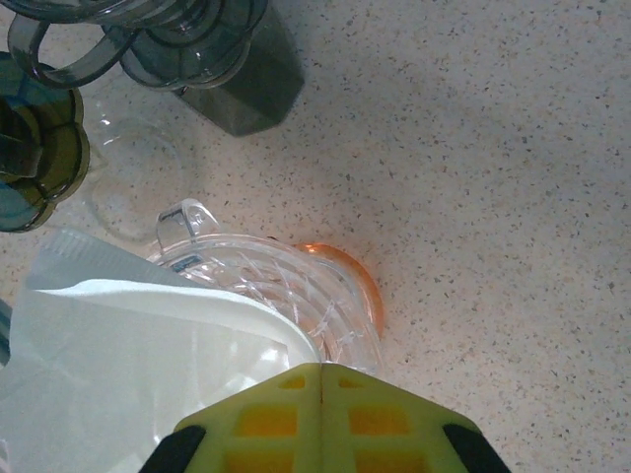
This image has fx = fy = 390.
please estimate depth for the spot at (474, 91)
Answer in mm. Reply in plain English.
Close to 271mm.
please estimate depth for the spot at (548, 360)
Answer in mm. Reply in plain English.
Close to 256mm.
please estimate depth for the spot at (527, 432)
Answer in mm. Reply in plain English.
Close to 257mm.
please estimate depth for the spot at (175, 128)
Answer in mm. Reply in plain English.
Close to 314mm.
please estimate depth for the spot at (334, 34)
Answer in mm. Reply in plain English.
Close to 292mm.
